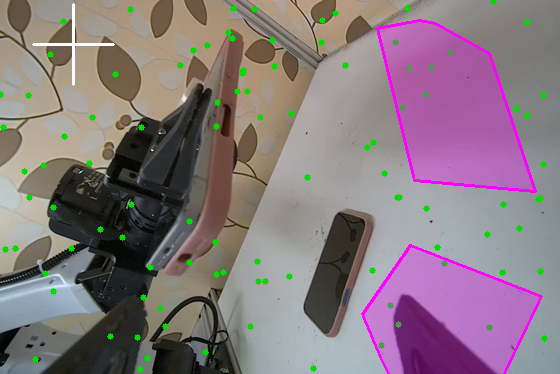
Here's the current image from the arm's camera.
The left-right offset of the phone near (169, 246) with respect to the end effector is 4 centimetres to the left.
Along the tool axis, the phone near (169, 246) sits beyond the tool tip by 3 centimetres.
